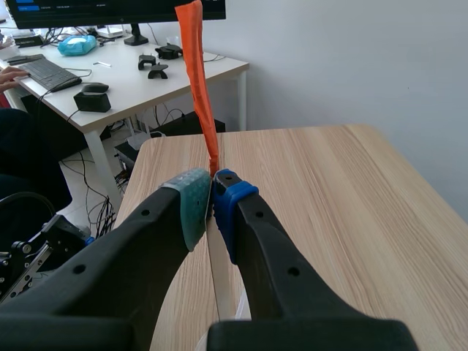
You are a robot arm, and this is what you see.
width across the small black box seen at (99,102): 0.053 meters.
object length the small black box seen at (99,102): 0.098 meters.
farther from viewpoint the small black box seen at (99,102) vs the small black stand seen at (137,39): The small black stand.
